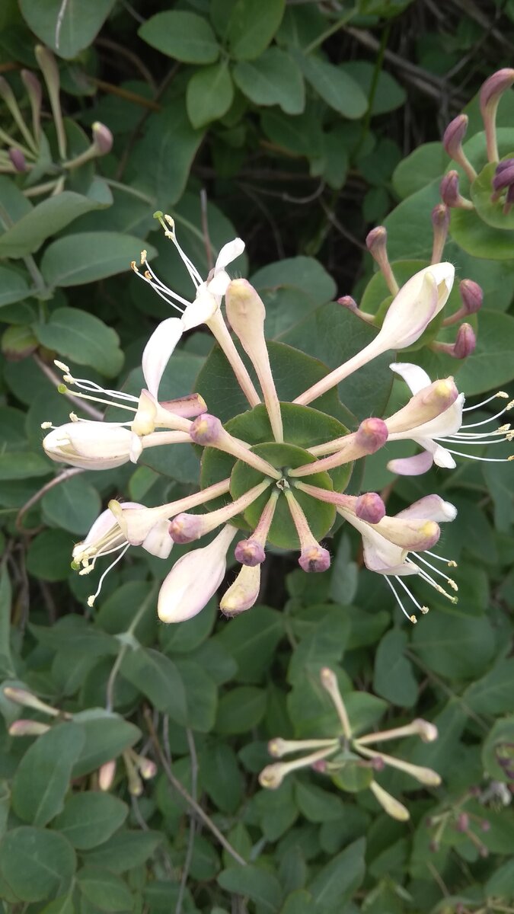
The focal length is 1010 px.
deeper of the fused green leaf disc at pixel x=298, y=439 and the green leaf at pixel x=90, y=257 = the green leaf
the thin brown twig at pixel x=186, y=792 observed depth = 261 mm
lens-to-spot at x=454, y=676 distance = 277 mm
